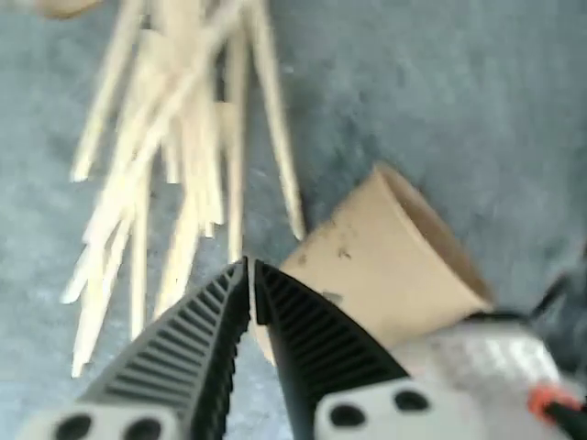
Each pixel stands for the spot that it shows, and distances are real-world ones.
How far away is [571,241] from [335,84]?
0.448 ft

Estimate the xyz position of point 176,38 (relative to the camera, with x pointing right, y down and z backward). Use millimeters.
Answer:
(-44, -73, -172)

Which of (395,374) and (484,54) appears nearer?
(395,374)

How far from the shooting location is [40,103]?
188 millimetres

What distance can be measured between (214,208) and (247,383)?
0.358 ft

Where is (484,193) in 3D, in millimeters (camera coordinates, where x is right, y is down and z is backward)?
(93, -11, -195)

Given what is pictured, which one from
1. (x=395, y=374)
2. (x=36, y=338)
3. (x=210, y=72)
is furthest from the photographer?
(x=36, y=338)

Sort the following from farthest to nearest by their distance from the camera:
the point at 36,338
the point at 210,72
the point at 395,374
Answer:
the point at 36,338 → the point at 210,72 → the point at 395,374

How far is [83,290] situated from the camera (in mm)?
226

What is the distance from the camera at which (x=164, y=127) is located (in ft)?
0.61

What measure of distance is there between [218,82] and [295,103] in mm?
34

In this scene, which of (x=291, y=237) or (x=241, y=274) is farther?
(x=291, y=237)

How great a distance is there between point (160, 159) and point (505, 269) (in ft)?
0.58

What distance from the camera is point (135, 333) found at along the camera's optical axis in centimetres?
23.5

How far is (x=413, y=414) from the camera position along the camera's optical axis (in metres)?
0.07

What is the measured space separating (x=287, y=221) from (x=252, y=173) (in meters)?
0.03

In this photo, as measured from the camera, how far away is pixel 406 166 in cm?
19.2

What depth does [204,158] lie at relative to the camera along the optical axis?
19.1 centimetres

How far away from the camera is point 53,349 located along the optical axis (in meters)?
0.24

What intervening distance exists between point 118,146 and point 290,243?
0.09m

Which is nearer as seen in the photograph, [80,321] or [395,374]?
[395,374]

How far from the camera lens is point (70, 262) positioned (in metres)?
0.22

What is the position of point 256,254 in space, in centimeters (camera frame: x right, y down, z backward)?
(-1.5, 1.9, -21.3)
